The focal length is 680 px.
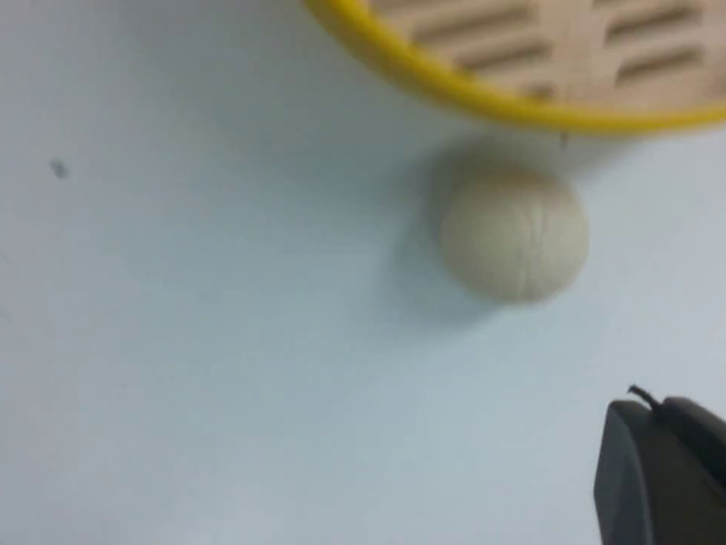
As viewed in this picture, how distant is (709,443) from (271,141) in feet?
0.607

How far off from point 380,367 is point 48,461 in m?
0.132

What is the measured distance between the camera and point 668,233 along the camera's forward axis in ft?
0.847

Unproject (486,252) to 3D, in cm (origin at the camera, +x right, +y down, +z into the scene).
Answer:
(4.7, -0.8, 25.7)

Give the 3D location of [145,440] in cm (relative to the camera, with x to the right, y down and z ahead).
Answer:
(-8.4, 6.5, 26.7)

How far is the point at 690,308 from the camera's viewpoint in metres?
0.265

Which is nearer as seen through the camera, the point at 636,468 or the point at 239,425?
the point at 636,468

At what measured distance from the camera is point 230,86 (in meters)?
0.243

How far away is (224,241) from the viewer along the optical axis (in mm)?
252

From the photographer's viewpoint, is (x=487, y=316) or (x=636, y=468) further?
(x=487, y=316)

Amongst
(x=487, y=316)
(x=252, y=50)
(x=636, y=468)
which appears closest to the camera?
(x=636, y=468)

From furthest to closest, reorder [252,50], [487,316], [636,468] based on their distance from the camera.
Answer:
[487,316]
[252,50]
[636,468]

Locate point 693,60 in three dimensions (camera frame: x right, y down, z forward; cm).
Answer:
(10.5, -6.7, 21.5)

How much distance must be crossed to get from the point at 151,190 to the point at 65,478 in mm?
118

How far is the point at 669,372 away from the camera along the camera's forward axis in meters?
0.270

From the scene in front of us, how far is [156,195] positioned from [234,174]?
28 millimetres

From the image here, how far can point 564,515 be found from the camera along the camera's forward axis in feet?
0.930

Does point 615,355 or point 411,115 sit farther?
point 615,355

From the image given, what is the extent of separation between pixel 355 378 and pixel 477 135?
0.103 metres

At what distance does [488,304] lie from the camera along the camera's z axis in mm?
261

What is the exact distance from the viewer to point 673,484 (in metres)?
0.089

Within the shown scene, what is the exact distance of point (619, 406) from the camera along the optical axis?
111mm

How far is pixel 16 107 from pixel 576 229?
0.205m
